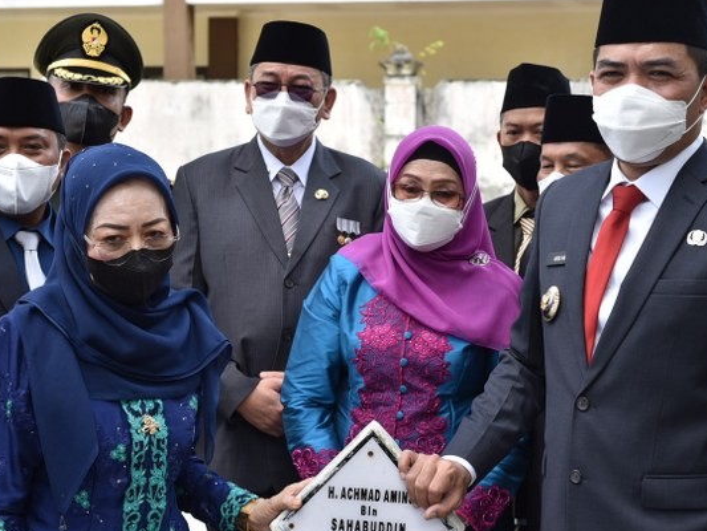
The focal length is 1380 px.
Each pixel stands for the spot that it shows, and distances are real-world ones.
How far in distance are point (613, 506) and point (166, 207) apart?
1.30 meters

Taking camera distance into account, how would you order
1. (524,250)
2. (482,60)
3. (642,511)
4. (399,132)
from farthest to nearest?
(482,60), (399,132), (524,250), (642,511)

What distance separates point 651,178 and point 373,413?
121cm

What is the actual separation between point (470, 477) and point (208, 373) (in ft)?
2.44

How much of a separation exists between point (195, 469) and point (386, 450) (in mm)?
502

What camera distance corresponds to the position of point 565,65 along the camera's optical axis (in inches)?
754

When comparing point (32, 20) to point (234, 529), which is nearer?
point (234, 529)

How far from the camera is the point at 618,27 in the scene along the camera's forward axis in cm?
338

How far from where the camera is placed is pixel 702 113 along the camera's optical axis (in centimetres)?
346

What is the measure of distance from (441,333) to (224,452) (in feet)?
3.31

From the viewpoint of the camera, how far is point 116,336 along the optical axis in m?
3.29

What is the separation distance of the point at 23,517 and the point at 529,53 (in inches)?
659

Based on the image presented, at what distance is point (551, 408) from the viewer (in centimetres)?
342

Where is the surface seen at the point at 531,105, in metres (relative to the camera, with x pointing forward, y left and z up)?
(5.48, -0.70, 0.63)

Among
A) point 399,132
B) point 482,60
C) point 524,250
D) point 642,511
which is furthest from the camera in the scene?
point 482,60

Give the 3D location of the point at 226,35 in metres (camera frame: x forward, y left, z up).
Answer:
(19.57, 1.79, 3.24)

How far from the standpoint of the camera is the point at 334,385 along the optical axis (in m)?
4.20

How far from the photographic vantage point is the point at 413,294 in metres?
4.17

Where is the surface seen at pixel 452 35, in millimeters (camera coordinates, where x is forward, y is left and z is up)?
(19506, -1402, 3240)

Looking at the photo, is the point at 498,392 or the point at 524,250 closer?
the point at 498,392

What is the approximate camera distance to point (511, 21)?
63.3 feet

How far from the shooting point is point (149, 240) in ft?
11.0

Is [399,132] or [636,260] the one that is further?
[399,132]
